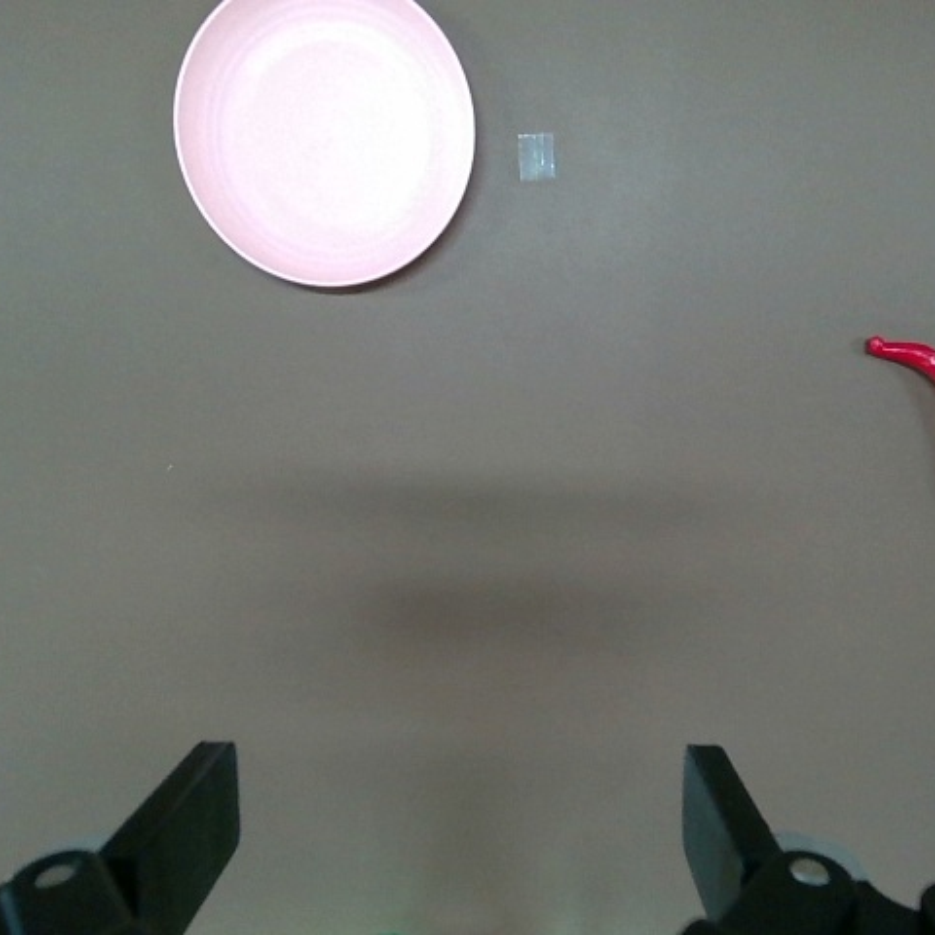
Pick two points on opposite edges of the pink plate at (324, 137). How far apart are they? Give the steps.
Actual size ~ 19.7 cm
Opposite edges: (176, 144), (474, 144)
Size in the image = 474 - 176 = 298 px
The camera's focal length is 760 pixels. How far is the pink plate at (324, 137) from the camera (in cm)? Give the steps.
Depth = focal length * actual size / size in the image = 760 * 19.7 / 298 = 50.2 cm
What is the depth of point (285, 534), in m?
0.573
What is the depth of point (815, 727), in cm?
59.7
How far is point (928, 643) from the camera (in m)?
0.583
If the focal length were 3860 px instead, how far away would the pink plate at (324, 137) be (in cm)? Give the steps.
Depth = focal length * actual size / size in the image = 3860 * 19.7 / 298 = 255.2 cm
